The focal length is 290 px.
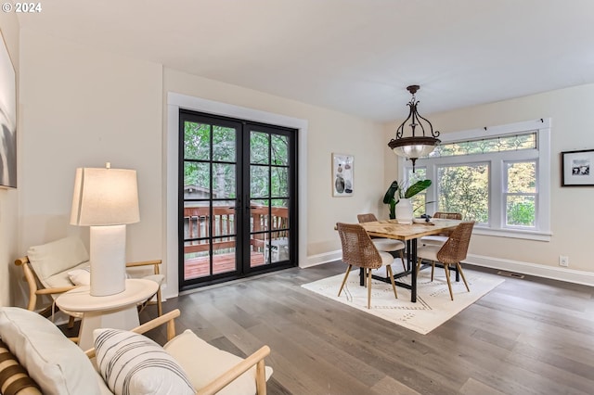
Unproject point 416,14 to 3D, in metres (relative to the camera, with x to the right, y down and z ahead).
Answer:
(0.93, -1.43, 2.24)

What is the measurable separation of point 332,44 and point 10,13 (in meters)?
2.51

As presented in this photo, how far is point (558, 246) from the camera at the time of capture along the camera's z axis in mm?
3975

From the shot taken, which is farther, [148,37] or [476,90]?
[476,90]

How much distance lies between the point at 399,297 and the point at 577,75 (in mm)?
3417

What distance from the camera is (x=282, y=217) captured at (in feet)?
14.8

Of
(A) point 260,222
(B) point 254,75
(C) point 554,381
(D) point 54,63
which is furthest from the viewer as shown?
(A) point 260,222

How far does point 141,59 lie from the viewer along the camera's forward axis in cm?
303

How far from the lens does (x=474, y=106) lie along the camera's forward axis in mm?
4664

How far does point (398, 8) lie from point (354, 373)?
105 inches

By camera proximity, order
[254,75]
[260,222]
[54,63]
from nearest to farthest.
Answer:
[54,63]
[254,75]
[260,222]

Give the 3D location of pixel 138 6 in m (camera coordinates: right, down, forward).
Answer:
(-1.19, -1.44, 2.15)

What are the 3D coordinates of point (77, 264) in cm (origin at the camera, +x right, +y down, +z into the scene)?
(-193, 59, 253)

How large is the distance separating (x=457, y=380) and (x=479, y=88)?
3619 millimetres

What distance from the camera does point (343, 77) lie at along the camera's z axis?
11.6 feet

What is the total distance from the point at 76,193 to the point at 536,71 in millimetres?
4672

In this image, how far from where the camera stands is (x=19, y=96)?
2395 mm

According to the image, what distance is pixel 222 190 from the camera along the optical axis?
3.83m

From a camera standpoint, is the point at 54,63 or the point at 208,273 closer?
the point at 54,63

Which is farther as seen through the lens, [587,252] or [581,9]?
[587,252]

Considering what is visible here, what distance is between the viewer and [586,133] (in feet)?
12.3

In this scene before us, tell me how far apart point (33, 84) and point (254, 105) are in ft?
7.50

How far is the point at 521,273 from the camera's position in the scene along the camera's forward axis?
4.17 m
